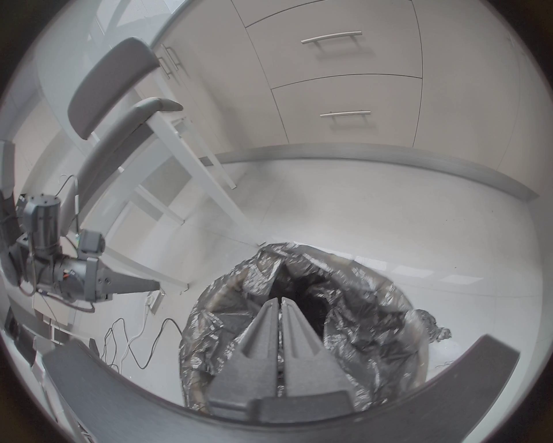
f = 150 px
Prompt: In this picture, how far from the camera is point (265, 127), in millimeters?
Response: 538 millimeters

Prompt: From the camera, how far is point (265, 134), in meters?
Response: 0.571 meters

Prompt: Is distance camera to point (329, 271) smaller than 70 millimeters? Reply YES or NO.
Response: NO

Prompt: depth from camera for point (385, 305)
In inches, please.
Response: 3.9 inches

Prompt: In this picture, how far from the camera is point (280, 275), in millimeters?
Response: 143 millimeters

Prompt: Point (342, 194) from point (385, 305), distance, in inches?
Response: 17.1 inches

